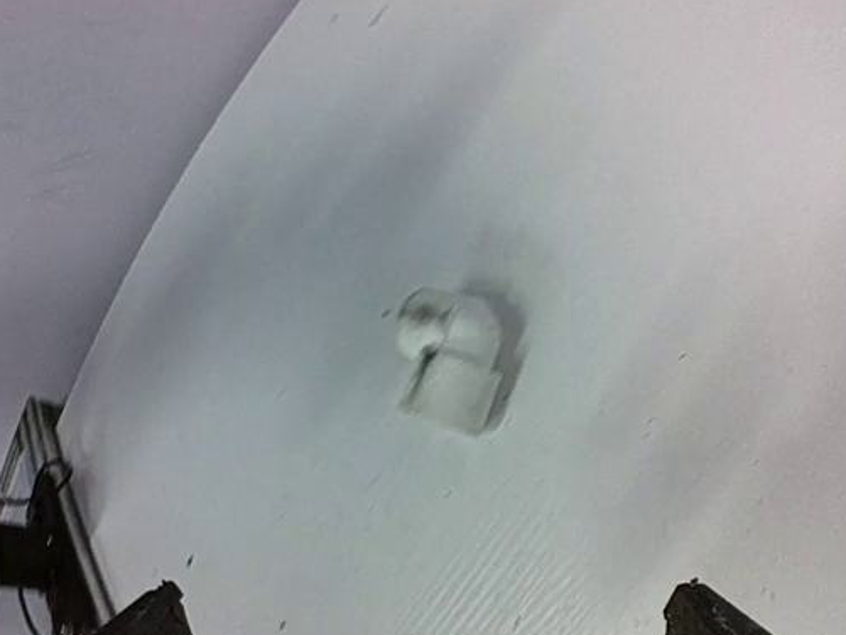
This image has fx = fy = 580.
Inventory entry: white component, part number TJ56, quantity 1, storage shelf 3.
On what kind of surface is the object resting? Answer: A plain white surface
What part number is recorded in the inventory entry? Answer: TJ56
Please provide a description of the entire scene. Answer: A small white object with a rounded end and a squarish end lies on a large, pale surface marked with small dark specks. The surface has a curved edge on the left, where a metal frame with dark cables is partly visible. Two dark tips, probably those of the gripper, appear along the bottom of the view.
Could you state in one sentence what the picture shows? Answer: The picture shows a slightly blurred view of a single small white object resting on a plain, pale surface.
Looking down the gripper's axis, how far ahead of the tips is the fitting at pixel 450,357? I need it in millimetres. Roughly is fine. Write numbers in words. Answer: one hundred forty-six millimetres
